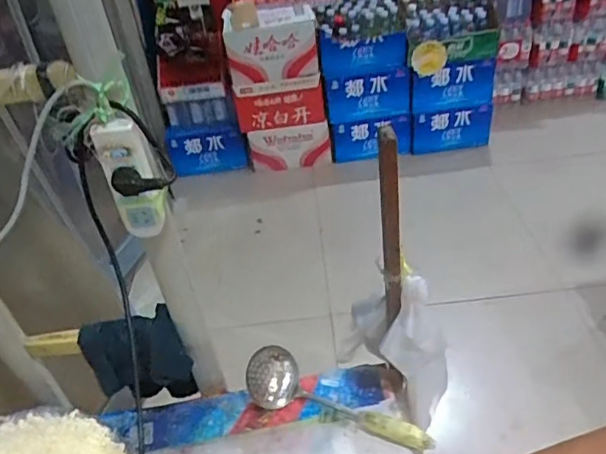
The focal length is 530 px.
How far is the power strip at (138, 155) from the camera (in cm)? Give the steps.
Opposite edges: (111, 120), (159, 234)
Real size ≈ 16.1 cm
Size in the image = √((159 − 111)² + (234 − 120)²) = 124 px
Distance = focal length × real size / size in the image = 530 × 16.1 / 124 = 68.8 cm
